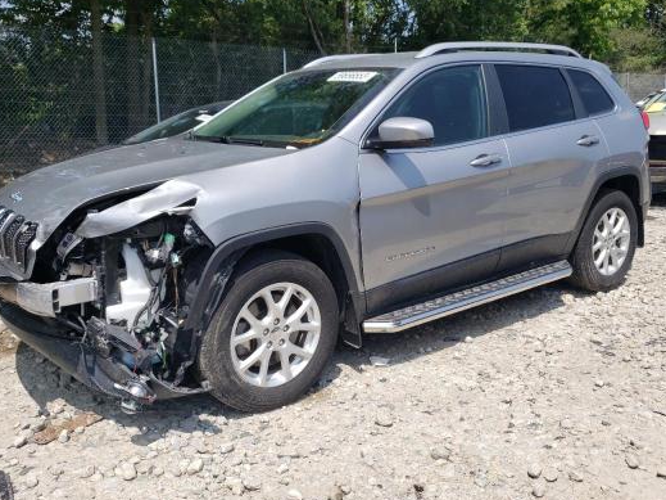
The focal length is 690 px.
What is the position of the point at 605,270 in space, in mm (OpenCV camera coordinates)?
(2220, 167, 5696)

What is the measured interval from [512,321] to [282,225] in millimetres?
2330

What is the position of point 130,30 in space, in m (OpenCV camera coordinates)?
(-4.47, -4.84, 15.22)

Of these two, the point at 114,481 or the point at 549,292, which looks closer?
the point at 114,481

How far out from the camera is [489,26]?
21.1m

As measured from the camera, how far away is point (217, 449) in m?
3.39

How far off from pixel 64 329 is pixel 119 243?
579mm

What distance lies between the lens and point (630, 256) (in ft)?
19.4

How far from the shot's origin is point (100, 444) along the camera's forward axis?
346cm

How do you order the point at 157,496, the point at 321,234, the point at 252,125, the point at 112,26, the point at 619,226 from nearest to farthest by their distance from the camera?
the point at 157,496
the point at 321,234
the point at 252,125
the point at 619,226
the point at 112,26

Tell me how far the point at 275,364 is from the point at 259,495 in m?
0.86

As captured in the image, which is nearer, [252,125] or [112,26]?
[252,125]

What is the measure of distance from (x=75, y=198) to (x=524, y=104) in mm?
3135

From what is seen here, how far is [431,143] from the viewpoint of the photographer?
4275 mm

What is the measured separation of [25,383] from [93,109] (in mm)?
9336

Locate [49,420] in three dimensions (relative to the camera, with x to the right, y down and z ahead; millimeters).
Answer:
(-1514, 911, 3678)

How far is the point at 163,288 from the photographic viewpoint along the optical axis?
336 centimetres

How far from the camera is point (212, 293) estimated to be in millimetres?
3345

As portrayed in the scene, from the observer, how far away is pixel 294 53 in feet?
49.7

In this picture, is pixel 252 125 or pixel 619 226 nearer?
pixel 252 125

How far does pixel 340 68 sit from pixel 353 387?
2.15 m

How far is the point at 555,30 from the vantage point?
28640 millimetres

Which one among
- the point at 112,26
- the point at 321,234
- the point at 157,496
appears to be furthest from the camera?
the point at 112,26
